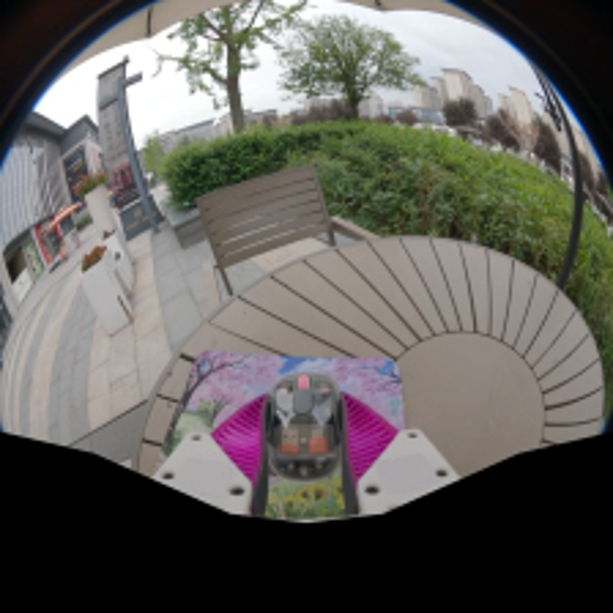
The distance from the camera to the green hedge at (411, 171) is 1.66 m.
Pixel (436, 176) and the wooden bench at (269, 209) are 1.50 m apart.
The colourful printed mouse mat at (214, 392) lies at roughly 0.27 m from the camera.
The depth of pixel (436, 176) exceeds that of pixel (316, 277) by 1.07 m.
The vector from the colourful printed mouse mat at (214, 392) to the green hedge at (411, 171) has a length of 2.13 m.
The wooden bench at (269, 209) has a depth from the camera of 0.87 m.
